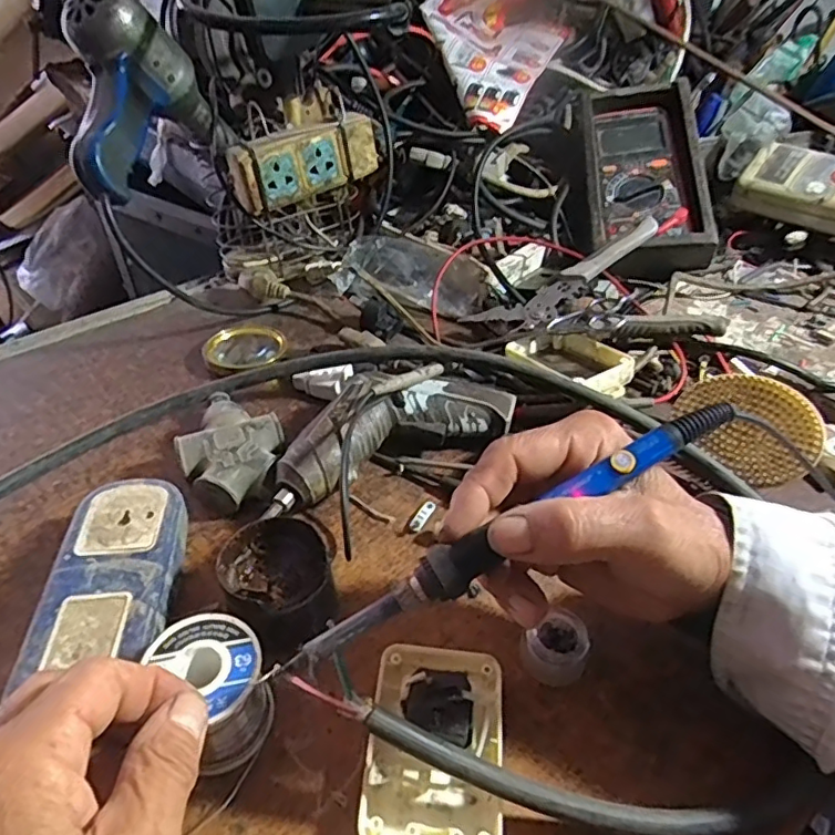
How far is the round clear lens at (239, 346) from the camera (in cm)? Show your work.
Edges: (202, 358), (286, 337)
Real span across the line of sight: about 7.3 cm
Span in pixels = sqrt((286 - 202)^2 + (358 - 337)^2) = 87 px
Focal length: about 620 px
Depth = focal length * real span / span in pixels = 620 * 7.3 / 87 = 52.0 cm
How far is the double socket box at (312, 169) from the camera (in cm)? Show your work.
Edges: (232, 185), (376, 142)
Real span across the line of sight: about 13.7 cm
Span in pixels = sqrt((376 - 232)^2 + (185 - 142)^2) = 150 px
Depth = focal length * real span / span in pixels = 620 * 13.7 / 150 = 56.6 cm
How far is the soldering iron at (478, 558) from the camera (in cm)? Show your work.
Edges: (293, 671), (698, 409)
Real span across the line of sight: about 19.7 cm
Span in pixels = sqrt((698 - 293)^2 + (671 - 409)^2) = 482 px
Depth = focal length * real span / span in pixels = 620 * 19.7 / 482 = 25.3 cm
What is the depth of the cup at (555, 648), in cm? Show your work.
Edges: (555, 609), (555, 687)
Real span across the line of sight: about 4.0 cm
Span in pixels = 687 - 609 = 78 px
Depth = focal length * real span / span in pixels = 620 * 4.0 / 78 = 31.8 cm
